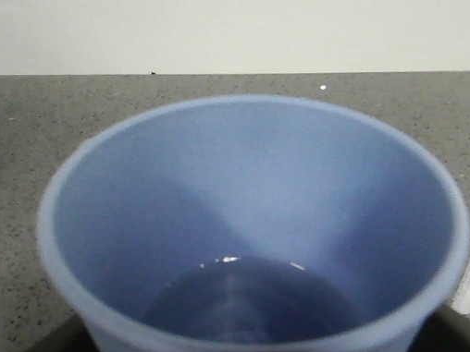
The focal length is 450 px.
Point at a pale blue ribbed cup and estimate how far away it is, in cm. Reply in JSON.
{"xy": [307, 182], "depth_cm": 12.6}
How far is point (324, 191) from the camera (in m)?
0.124
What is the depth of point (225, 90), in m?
0.373
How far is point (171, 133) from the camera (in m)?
0.116
